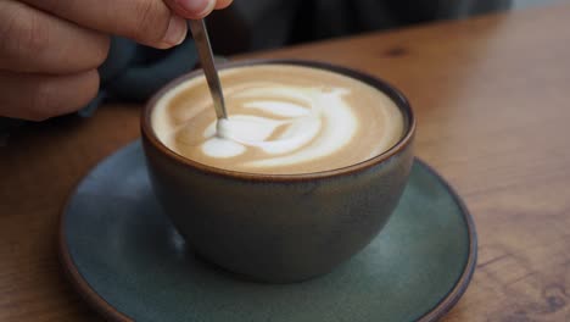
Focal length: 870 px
Q1. what depth is the metal spoon at
Report lengths in millimeters. Answer in a sentence.
A1. Relative to the camera, the metal spoon sits at a depth of 345 millimetres.

Q2. If you measured from the camera, would pixel <147, 206> or the coffee cup at <278, 184> be closer? Answer in a sentence.
A2. For pixel <147, 206> versus the coffee cup at <278, 184>, closer to the camera is the coffee cup at <278, 184>.

Q3. what is distance between the metal spoon at <208, 66> and the coffee cup at <278, 184>
Report lengths in millimeters. Answer in a sentence.
A3. distance from the metal spoon at <208, 66> to the coffee cup at <278, 184> is roughly 71 millimetres

Q4. What's the depth of pixel <27, 39> in this frame in millimeters? Answer in a sentence.
A4. The estimated depth of pixel <27, 39> from the camera is 328 millimetres.

Q5. What's the depth of pixel <57, 177> in this frame in millimeters? Answer in a sentence.
A5. From the viewpoint of this photo, pixel <57, 177> is 406 millimetres away.

